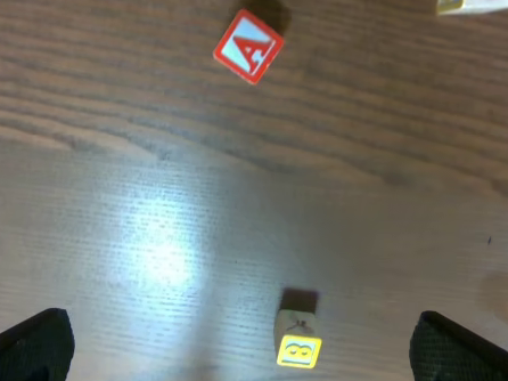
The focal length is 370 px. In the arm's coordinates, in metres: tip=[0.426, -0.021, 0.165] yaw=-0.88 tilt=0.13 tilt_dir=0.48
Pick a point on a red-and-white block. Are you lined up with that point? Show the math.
Red-and-white block: at (250, 45)
Spot straight below the gripper: (230, 164)
Error right in the picture ≈ 0.011 m
Error up in the picture ≈ 0.076 m
Picture right, in the arm's axes = (cos(yaw), sin(yaw)) = (cos(-0.88), sin(-0.88)) = (0.637, -0.771)
Picture up, in the arm's axes = (-sin(yaw), cos(yaw)) = (0.771, 0.637)
Move = error right × picture right + error up × picture up = 0.011 × (0.637, -0.771) + 0.076 × (0.771, 0.637) = (0.066, 0.040) m
Target = tip + move = (0.426, -0.021) + (0.066, 0.040) = (0.492, 0.019) m
Distance to move = √(0.066² + 0.040²) = 0.077 m
Lined up (within 0.02 m)? 0.077 ≥ 0.02, so no
